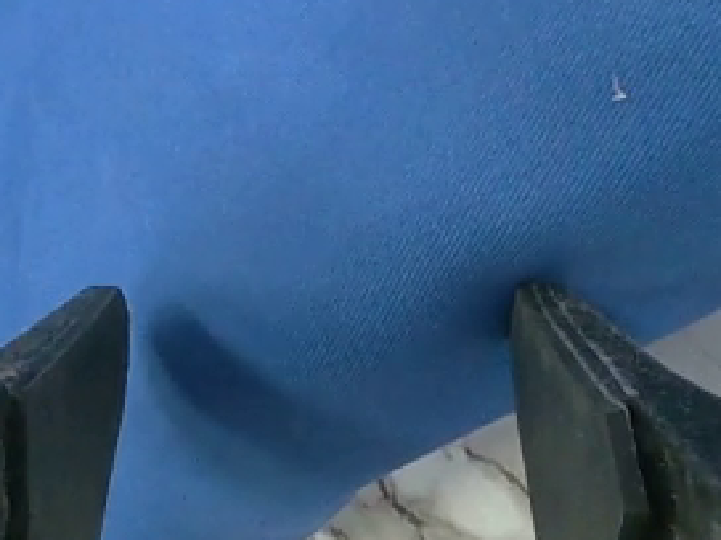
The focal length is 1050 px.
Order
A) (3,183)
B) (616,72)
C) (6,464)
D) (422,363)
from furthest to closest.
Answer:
(3,183) → (422,363) → (616,72) → (6,464)

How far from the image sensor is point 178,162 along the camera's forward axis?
155mm

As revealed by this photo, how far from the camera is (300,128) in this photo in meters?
0.14

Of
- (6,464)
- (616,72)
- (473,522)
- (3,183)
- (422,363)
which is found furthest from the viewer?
(473,522)

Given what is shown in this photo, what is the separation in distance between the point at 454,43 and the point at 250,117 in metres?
0.03

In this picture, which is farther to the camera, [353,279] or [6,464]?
[353,279]

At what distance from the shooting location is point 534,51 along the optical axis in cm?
12.9

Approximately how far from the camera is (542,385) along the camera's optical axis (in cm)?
12.5

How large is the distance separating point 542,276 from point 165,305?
0.06 metres

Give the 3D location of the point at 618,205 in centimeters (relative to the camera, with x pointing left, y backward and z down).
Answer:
(-3.2, -13.0, -0.8)

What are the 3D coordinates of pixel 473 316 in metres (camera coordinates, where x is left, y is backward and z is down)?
(-0.015, -0.142, 0.006)

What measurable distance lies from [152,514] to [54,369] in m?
0.06

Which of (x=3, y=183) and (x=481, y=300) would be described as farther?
(x=3, y=183)

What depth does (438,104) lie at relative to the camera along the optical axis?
0.443ft

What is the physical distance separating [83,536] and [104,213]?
2.20 inches

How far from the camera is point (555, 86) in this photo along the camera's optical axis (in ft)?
0.42

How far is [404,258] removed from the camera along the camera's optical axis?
0.456 feet

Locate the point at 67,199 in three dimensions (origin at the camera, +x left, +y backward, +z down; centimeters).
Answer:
(4.8, -17.0, -1.2)

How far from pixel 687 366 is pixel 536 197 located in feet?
0.24

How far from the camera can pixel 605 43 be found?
4.91 inches

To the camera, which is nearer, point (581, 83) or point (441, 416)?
point (581, 83)

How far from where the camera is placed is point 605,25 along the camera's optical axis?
124 millimetres

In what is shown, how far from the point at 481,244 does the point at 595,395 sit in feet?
0.12
